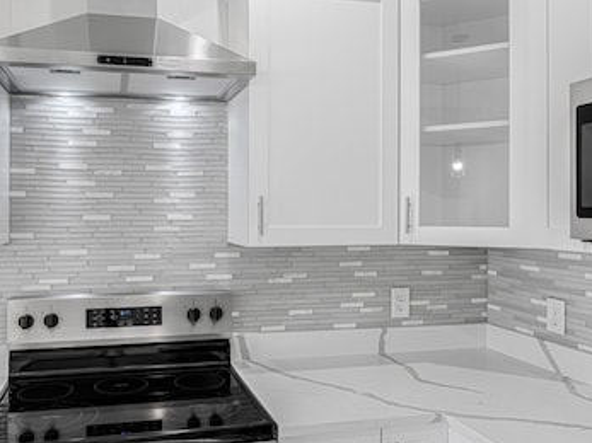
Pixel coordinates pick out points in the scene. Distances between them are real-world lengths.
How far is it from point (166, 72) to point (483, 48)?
991mm

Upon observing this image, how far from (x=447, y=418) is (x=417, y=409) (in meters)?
0.08

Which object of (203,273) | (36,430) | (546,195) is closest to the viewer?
(36,430)

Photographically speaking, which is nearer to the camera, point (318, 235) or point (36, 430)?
point (36, 430)

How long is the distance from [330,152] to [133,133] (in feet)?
2.24

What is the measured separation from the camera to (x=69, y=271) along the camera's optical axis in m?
1.99

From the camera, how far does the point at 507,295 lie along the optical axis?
2.39m

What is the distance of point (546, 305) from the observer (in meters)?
2.17

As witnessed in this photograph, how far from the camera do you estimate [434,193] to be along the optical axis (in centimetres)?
199

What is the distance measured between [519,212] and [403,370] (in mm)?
683

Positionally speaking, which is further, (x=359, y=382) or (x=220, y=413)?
(x=359, y=382)

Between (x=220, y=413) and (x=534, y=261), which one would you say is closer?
(x=220, y=413)

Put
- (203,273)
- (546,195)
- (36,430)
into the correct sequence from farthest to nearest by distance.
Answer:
(203,273)
(546,195)
(36,430)

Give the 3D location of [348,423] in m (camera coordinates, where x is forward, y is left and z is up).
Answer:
(1.63, -0.14, -0.54)

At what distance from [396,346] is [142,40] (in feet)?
4.81

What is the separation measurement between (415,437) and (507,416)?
0.25 meters

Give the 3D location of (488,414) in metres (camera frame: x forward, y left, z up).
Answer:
(1.69, -0.52, -0.53)

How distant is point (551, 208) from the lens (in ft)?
5.66

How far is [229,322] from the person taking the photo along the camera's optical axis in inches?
83.8

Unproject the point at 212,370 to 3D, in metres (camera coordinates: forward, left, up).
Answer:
(2.07, 0.29, -0.52)

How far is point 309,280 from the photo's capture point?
2.25 m

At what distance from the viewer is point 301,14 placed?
74.8 inches

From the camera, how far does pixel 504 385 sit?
1961 millimetres
